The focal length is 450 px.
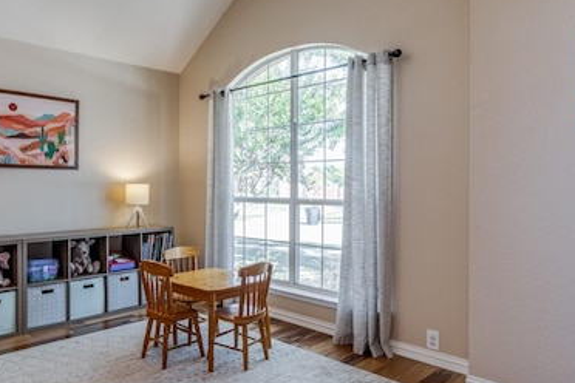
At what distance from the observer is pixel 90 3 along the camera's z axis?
3.84 meters

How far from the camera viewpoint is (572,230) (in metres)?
2.73

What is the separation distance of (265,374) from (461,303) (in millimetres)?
1424

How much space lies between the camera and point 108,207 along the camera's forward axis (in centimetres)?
454

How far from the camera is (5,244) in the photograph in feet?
11.3

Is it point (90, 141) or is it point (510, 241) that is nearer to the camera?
point (510, 241)

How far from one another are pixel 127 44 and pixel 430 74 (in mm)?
2936

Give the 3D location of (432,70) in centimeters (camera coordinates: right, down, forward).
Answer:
(100, -87, 340)

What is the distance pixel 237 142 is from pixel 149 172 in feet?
3.55

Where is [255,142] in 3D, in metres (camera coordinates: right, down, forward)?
(-0.35, -0.50, 4.61)

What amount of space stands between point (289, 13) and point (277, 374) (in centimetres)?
308

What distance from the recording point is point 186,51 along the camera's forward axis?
16.2 feet

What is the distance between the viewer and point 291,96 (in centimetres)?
426

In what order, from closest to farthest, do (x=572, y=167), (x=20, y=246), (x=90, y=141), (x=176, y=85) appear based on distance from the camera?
(x=572, y=167), (x=20, y=246), (x=90, y=141), (x=176, y=85)

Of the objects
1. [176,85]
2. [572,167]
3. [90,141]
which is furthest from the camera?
[176,85]

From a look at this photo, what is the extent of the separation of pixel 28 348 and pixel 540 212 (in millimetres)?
3644

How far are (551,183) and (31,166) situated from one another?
4000 mm

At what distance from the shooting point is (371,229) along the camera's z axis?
3.57 metres

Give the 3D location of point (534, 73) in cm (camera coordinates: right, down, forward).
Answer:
(138, -68, 282)

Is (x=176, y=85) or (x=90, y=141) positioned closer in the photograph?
(x=90, y=141)

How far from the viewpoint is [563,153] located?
9.01 feet

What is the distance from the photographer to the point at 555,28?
276 centimetres

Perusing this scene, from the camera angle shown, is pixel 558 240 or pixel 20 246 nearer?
pixel 558 240
